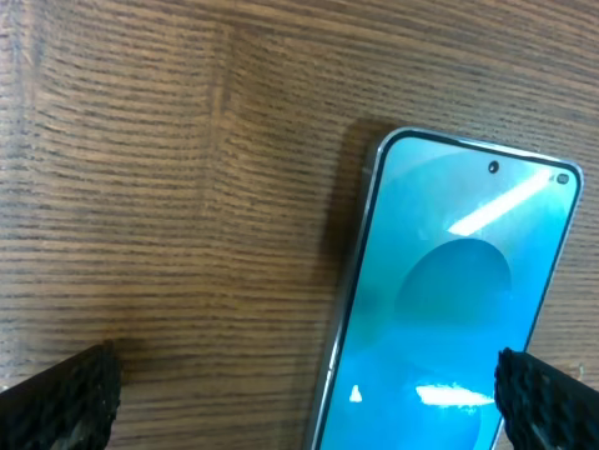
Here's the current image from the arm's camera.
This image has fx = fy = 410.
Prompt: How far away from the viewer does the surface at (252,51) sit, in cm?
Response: It's 9.1cm away.

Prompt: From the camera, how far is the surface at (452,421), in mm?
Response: It's about 129mm away.

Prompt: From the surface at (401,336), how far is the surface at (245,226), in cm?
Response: 5.5cm

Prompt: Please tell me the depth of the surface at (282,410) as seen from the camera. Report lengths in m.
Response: I'd say 0.118m.

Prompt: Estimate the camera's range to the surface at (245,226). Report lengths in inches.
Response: About 4.0in.

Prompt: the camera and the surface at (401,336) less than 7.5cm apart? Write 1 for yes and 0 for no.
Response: 0

